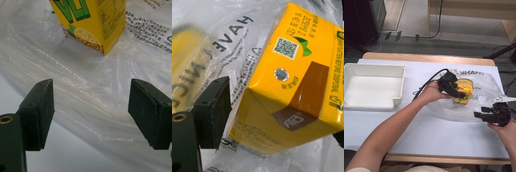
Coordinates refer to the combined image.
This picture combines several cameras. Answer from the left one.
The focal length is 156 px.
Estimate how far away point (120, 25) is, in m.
0.163
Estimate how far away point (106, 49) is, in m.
0.168
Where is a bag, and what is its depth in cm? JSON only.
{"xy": [92, 92], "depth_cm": 15.7}
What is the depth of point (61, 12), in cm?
15.5
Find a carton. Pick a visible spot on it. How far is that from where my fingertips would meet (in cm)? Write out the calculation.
Where the fingertips would meet: pixel (95, 94), depth ≈ 11.2 cm
Carton: pixel (92, 21), depth ≈ 13.7 cm
Ahead = object depth - fingertip depth = 13.7 - 11.2 = 2.5 cm
Right of the fingertips ≈ 0.0 cm
Down from the fingertips ≈ -6.3 cm
Straight-line distance = √(ahead² + right² + down²) = √(2.5² + 0.0² + (-6.3)²) = 6.8 cm
